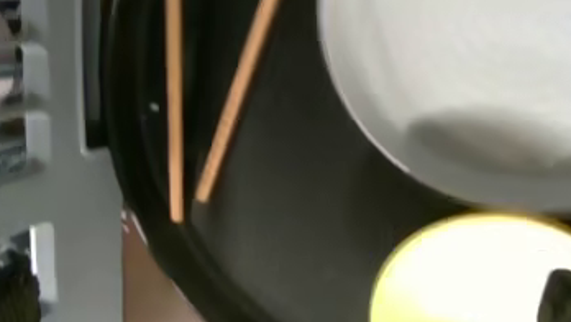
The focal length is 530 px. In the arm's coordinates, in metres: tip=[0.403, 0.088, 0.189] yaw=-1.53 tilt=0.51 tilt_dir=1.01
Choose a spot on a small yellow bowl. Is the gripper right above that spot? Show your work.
Small yellow bowl: pixel (463, 275)
Going straight down, the gripper lands at: (448, 117)
Error right in the image ≈ 0.013 m
Error up in the image ≈ -0.081 m
Image right, in the arm's axes = (cos(yaw), sin(yaw)) = (cos(-1.53), sin(-1.53)) = (0.041, -0.999)
Image up, in the arm's axes = (-sin(yaw), cos(yaw)) = (0.999, 0.041)
Move = error right × image right + error up × image up = 0.013 × (0.041, -0.999) + (-0.081) × (0.999, 0.041) = (-0.080, -0.016) m
Target = tip + move = (0.403, 0.088) + (-0.080, -0.016) = (0.323, 0.072) m
Length of the move = √((-0.080)² + (-0.016)²) = 0.082 m
Lined up (within 0.02 m)? 0.082 ≥ 0.02, so no
